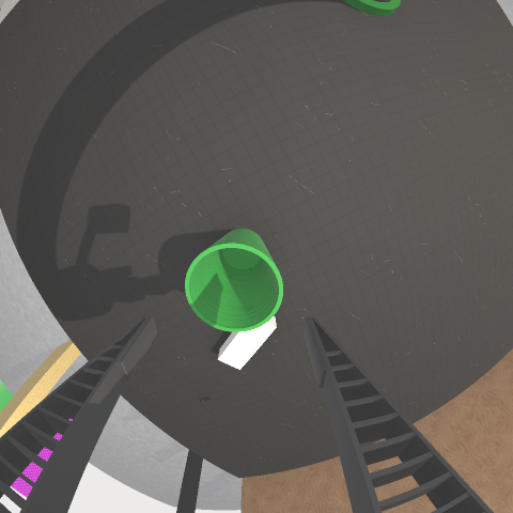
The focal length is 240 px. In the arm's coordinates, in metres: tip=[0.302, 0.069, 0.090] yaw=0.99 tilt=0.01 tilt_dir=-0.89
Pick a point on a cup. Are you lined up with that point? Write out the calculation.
Cup: pixel (234, 283)
Going straight down, the gripper lands at: (243, 249)
Offset right in the picture ≈ -0.007 m
Offset up in the picture ≈ -0.025 m
Picture right, in the arm's axes = (cos(yaw), sin(yaw)) = (cos(0.99), sin(0.99)) = (0.549, 0.836)
Picture up, in the arm's axes = (-sin(yaw), cos(yaw)) = (-0.836, 0.549)
Move = offset right × picture right + offset up × picture up = -0.007 × (0.549, 0.836) + (-0.025) × (-0.836, 0.549) = (0.017, -0.020) m
Target = tip + move = (0.302, 0.069) + (0.017, -0.020) = (0.319, 0.049) m
Length of the move = √(0.017² + (-0.020)²) = 0.026 m
Lined up (within 0.02 m)? 0.026 ≥ 0.02, so no
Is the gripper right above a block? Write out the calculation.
Block: pixel (245, 344)
Going straight down, the gripper lands at: (243, 249)
Offset right in the picture ≈ -0.001 m
Offset up in the picture ≈ -0.110 m
Picture right, in the arm's axes = (cos(yaw), sin(yaw)) = (cos(0.99), sin(0.99)) = (0.549, 0.836)
Picture up, in the arm's axes = (-sin(yaw), cos(yaw)) = (-0.836, 0.549)
Move = offset right × picture right + offset up × picture up = -0.001 × (0.549, 0.836) + (-0.110) × (-0.836, 0.549) = (0.091, -0.061) m
Target = tip + move = (0.302, 0.069) + (0.091, -0.061) = (0.393, 0.008) m
Length of the move = √(0.091² + (-0.061)²) = 0.110 m
Lined up (within 0.02 m)? 0.110 ≥ 0.02, so no
